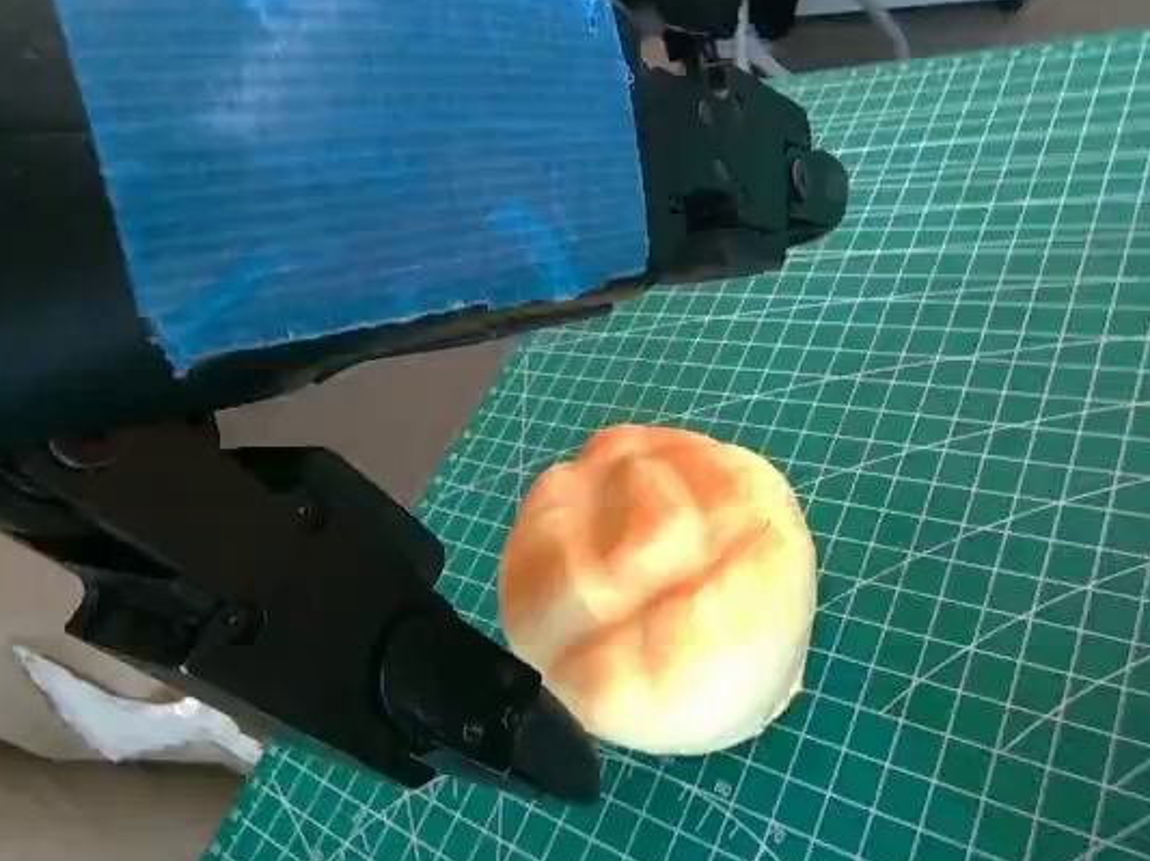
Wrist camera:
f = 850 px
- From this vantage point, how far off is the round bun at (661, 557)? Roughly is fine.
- 7 in, roughly.
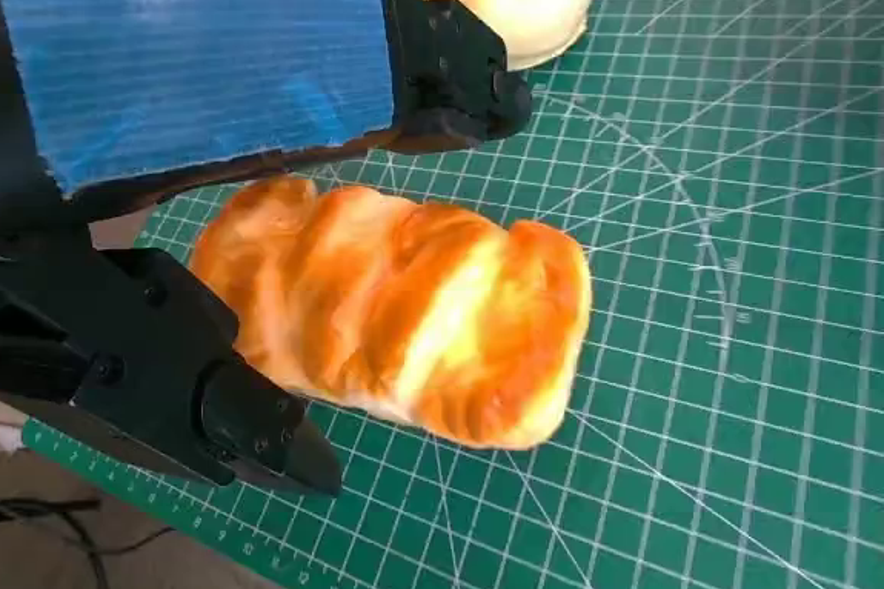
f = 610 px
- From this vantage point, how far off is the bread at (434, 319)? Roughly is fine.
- 5 in, roughly.
